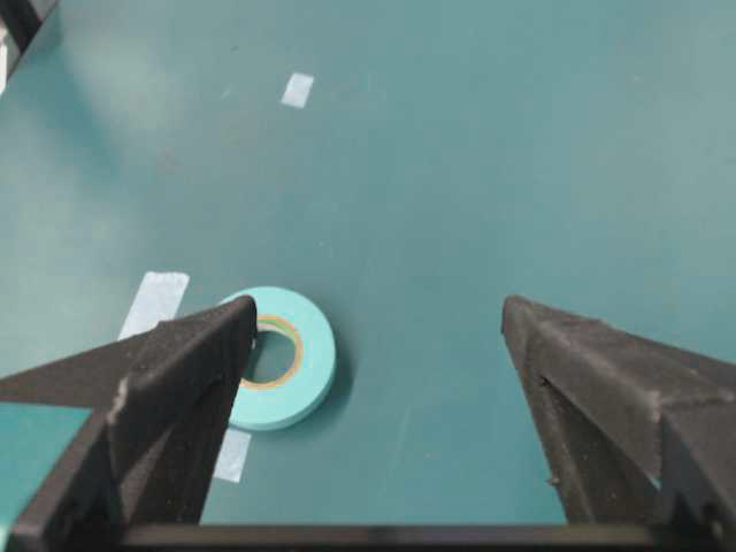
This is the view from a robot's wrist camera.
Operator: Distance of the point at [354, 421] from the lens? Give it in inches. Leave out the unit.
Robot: 11.0
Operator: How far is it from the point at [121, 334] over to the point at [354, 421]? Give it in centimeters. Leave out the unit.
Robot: 9.9
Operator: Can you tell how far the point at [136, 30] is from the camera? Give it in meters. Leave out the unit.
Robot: 0.361
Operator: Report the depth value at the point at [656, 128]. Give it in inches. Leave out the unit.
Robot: 13.3
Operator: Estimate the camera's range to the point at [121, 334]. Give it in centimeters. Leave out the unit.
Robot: 29.5
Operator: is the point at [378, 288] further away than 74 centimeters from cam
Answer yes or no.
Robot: No.
